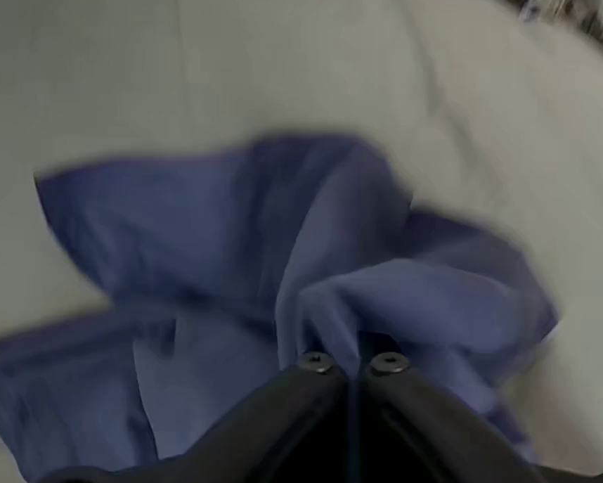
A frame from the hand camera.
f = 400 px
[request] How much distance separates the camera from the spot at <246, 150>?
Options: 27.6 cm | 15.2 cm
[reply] 27.6 cm
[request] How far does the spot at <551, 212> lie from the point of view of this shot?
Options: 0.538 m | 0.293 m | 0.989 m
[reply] 0.293 m
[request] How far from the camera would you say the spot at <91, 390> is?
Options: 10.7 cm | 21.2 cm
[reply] 21.2 cm
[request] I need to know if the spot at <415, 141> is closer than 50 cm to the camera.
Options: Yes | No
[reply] Yes
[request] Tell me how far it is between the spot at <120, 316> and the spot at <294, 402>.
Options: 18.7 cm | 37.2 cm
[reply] 18.7 cm
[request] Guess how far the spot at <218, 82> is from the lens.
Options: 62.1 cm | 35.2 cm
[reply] 35.2 cm
